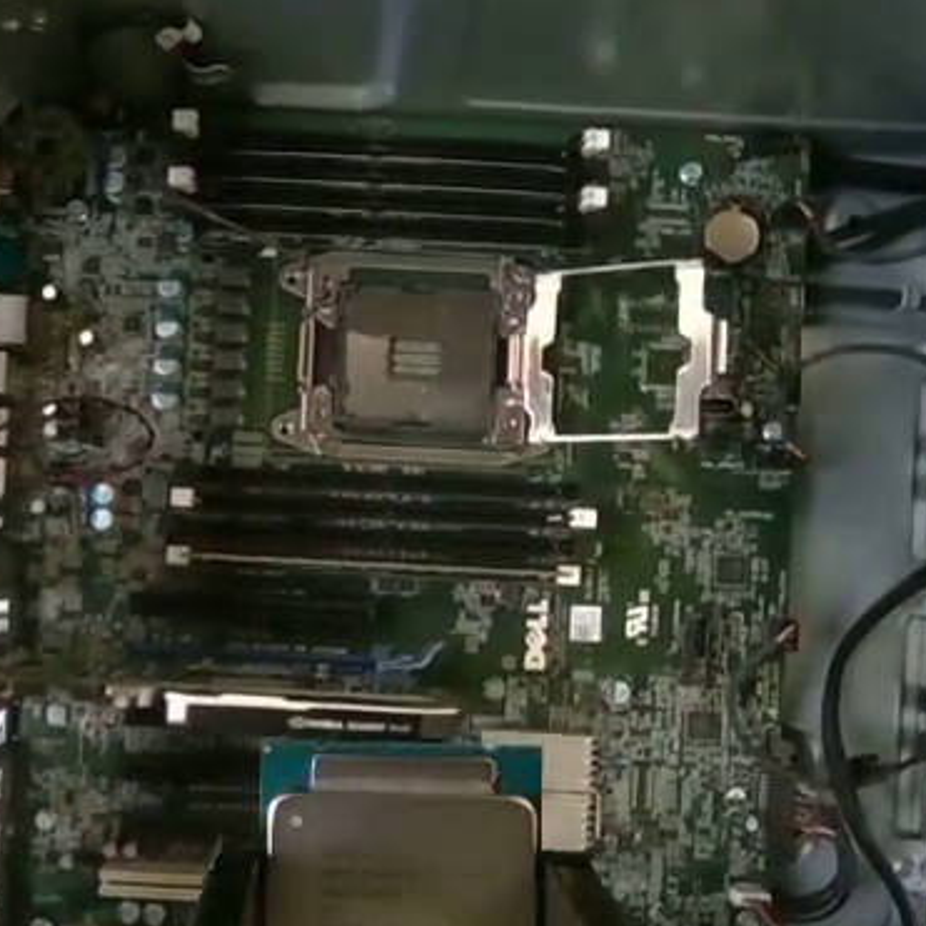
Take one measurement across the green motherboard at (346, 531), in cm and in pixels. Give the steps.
Physical size: about 28.9 cm
Edges: (13, 528), (786, 537)
Size in pixels = sqrt((786 - 13)^2 + (537 - 528)^2) = 773 px
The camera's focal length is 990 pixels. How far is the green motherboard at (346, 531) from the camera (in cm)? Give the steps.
Depth = focal length * physical size / size in pixels = 990 * 28.9 / 773 = 37.0 cm
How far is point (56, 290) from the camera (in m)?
0.359
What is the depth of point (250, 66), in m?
0.345
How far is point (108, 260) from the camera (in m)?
0.367
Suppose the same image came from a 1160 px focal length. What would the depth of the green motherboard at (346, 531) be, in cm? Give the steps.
Depth = focal length * physical size / size in pixels = 1160 * 28.9 / 773 = 43.4 cm
